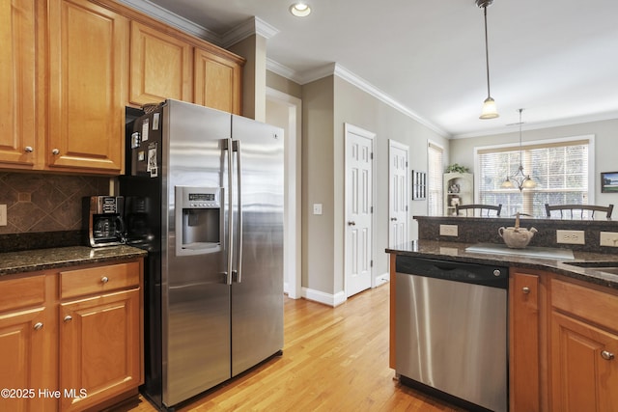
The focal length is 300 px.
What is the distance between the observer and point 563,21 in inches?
104

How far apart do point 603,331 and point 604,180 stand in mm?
5971

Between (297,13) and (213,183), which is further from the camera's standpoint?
(297,13)

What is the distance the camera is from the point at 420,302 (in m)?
1.83

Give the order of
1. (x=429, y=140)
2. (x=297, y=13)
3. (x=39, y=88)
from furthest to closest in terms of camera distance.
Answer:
(x=429, y=140) → (x=297, y=13) → (x=39, y=88)

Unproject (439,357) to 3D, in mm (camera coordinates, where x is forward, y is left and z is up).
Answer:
(1769, -761, -882)

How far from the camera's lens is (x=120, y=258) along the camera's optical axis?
1680mm

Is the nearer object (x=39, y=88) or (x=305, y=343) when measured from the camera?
(x=39, y=88)

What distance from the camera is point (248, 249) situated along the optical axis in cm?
205

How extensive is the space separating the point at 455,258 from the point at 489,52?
2613mm

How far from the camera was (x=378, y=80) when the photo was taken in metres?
3.91

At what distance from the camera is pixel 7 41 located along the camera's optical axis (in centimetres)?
153

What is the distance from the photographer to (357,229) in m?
3.81

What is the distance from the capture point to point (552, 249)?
1881 mm

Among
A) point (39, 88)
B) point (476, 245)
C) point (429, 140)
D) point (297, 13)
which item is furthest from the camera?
point (429, 140)

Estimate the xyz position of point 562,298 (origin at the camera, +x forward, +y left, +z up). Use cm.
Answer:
(141, -117, -43)

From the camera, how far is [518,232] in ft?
6.08

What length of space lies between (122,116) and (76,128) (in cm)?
26

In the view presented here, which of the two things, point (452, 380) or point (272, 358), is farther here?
point (272, 358)

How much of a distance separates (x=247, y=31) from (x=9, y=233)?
2.26m

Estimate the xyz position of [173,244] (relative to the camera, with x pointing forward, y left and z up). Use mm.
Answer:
(1684, 751, -214)

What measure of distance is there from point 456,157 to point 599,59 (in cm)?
387

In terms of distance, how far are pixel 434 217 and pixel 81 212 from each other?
2.52 m
